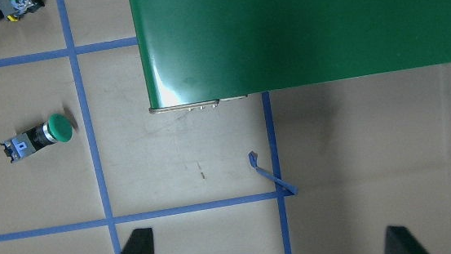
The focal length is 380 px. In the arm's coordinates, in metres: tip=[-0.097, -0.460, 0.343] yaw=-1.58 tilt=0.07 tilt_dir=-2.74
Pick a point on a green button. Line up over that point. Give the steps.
Green button: pixel (61, 130)
Going straight down, the gripper lands at: (243, 94)
Offset right in the image: about -0.230 m
Offset up in the image: about -0.035 m
Image right, in the arm's axes = (cos(yaw), sin(yaw)) = (cos(-1.58), sin(-1.58)) = (-0.009, -1.000)
Image up, in the arm's axes = (-sin(yaw), cos(yaw)) = (1.000, -0.009)
Move = offset right * image right + offset up * image up = -0.230 * (-0.009, -1.000) + (-0.035) * (1.000, -0.009) = (-0.033, 0.230) m
Target = tip + move = (-0.097, -0.460) + (-0.033, 0.230) = (-0.130, -0.230) m
Distance to move = sqrt((-0.033)^2 + 0.230^2) = 0.232 m
Lined up already (within 0.02 m)? 0.232 >= 0.02, so no
